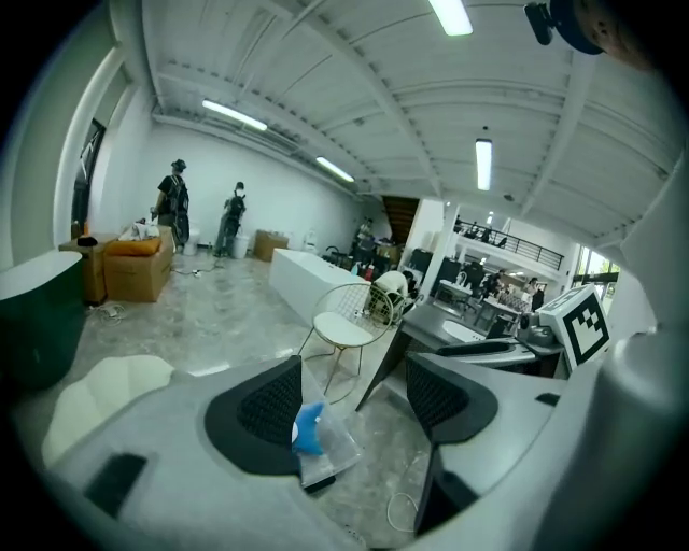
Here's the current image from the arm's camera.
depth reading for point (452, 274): 3.51 meters
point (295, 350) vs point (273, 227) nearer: point (295, 350)
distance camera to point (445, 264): 3.63 meters
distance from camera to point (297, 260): 2.03 meters
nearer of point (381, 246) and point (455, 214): point (455, 214)
